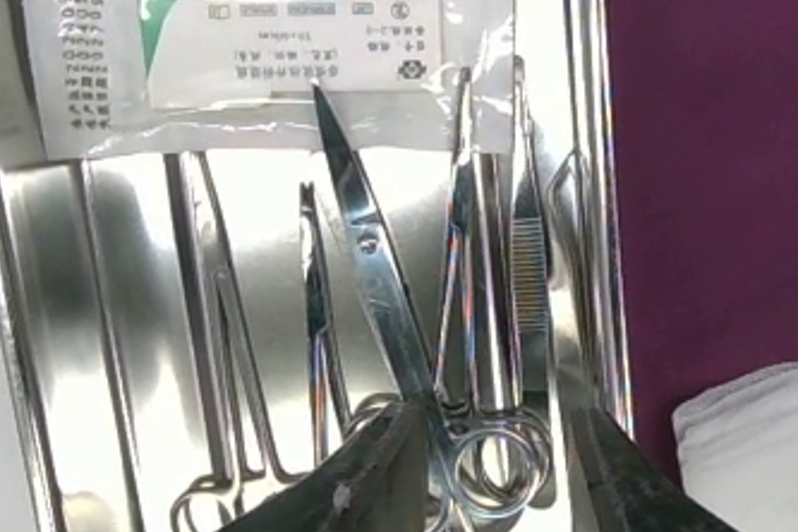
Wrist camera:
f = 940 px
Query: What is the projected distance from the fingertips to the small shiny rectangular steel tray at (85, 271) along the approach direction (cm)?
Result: 10.3
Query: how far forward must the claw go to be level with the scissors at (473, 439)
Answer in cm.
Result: 6.9
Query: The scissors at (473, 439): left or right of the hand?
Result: left
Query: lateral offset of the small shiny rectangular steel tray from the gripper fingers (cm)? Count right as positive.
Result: -12.5
